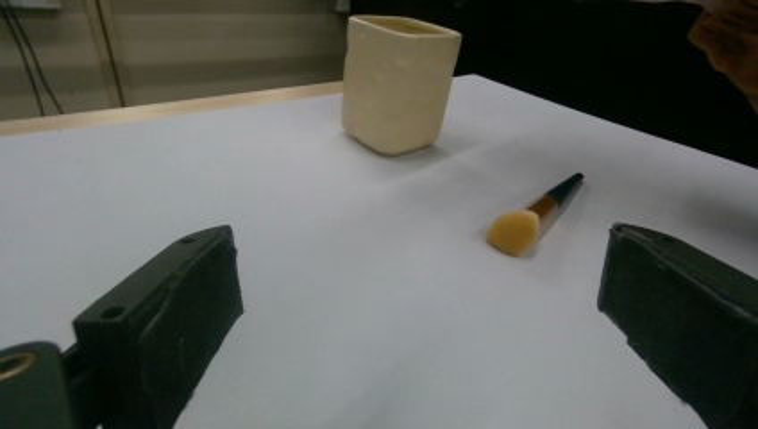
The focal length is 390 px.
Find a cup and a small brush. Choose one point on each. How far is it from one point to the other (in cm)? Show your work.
Cup: pixel (399, 83), depth ≈ 32.1 cm
Small brush: pixel (533, 217), depth ≈ 26.3 cm
Difference across the image ≈ 14.1 cm
Depth difference = 32.1 - 26.3 = 5.8 cm
Total distance = √(difference across the image² + depth difference²) = √(14.1² + 5.8²) = 15.2 cm
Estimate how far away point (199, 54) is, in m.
1.374
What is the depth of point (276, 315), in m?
0.196
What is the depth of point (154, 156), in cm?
31.0
